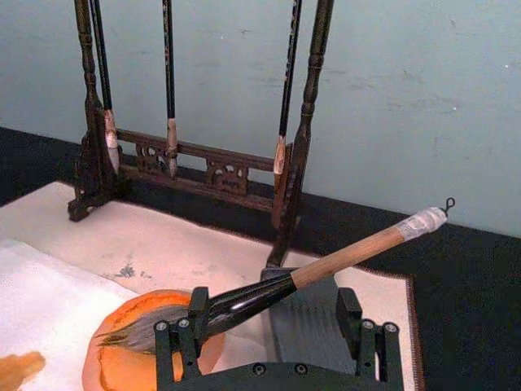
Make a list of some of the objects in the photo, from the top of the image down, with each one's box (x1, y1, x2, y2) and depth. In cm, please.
1. dark wooden brush rack: [68, 0, 334, 266]; 35.4 cm
2. beige felt mat: [0, 182, 423, 390]; 35.6 cm
3. orange paint dish: [82, 290, 225, 391]; 22.0 cm

